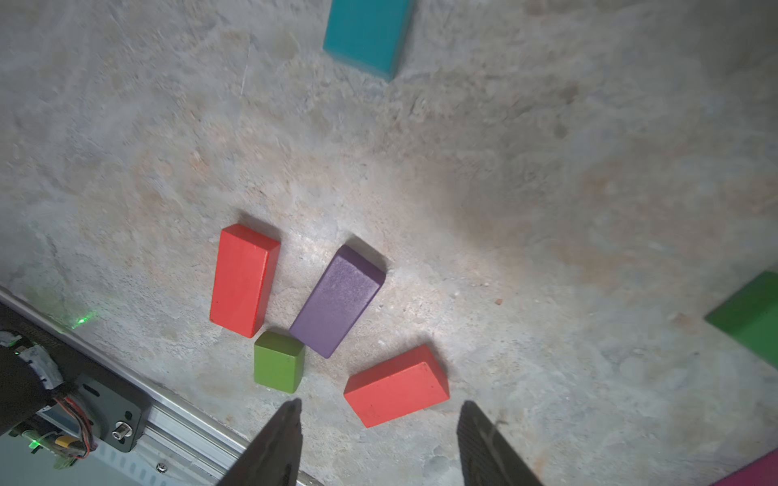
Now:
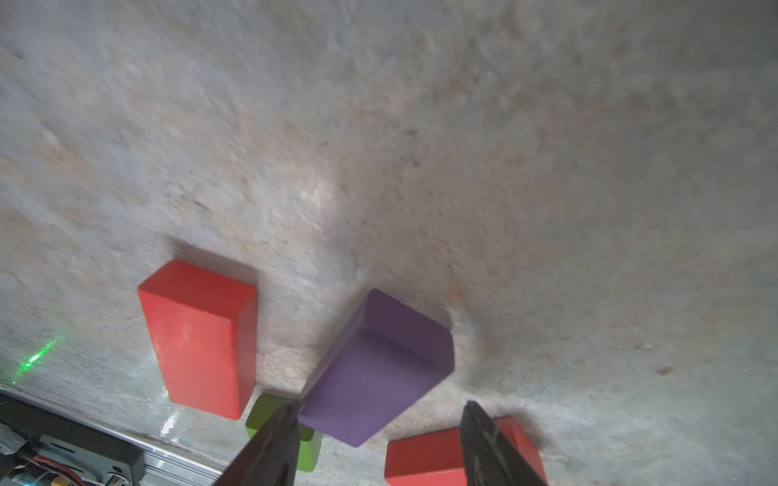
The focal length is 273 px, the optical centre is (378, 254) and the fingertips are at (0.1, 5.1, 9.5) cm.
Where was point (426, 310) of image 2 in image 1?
[372, 259]
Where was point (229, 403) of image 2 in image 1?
[249, 320]
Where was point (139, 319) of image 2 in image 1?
[200, 266]
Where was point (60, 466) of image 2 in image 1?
[80, 411]
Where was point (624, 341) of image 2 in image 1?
[474, 281]
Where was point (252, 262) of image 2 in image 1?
[281, 227]
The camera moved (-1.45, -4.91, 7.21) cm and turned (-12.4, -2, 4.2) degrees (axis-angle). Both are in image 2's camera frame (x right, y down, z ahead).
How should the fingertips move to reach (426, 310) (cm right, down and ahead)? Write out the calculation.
Match in image 1: (372, 259)
Lens distortion: small
Corrected for the turn = (372, 259) rotated by (12.4, 2, -4.2) degrees = (380, 199)
Disparity in y = 199 - 310 = -111 px
Pixels from centre = 199 - 254 = -55 px
Depth = (focal length * move down - pixels from centre * move ahead) / disparity = (273 * (-4.91) - (-55) * 7.21) / (-111) = (-1340.43 - (-396.55)) / (-111) = -943.88 / (-111) = 8.5 cm
Right of the camera = (x - centre x) * depth / focal length = (426 - 378) * 8.5 / 273 = 1.5 cm
Down from the camera = (y - centre y) * depth / focal length = (310 - 254) * 8.5 / 273 = 1.7 cm
From the fingertips = (right, down, depth) - fingertips = (1.5, 1.7, 8.5) - (0.1, 5.1, 9.5) = (1.4, -3.4, -1.0) cm
Between the fingers? no
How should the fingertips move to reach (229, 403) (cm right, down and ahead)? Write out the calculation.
Match in image 1: (249, 320)
Lens distortion: small
Corrected for the turn = (249, 320) rotated by (12.4, 2, -4.2) degrees = (267, 268)
Disparity in y = 268 - 403 = -135 px
Pixels from centre = 268 - 254 = 14 px
Depth = (focal length * move down - pixels from centre * move ahead) / disparity = (273 * (-4.91) - 14 * 7.21) / (-135) = (-1340.43 - 100.94) / (-135) = -1441.37 / (-135) = 10.7 cm
Right of the camera ≈ -5.8 cm
Down from the camera ≈ 5.4 cm
From the fingertips = (right, down, depth) - fingertips = (-5.8, 5.4, 10.7) - (0.1, 5.1, 9.5) = (-5.9, 0.3, 1.2) cm
Between the fingers? no
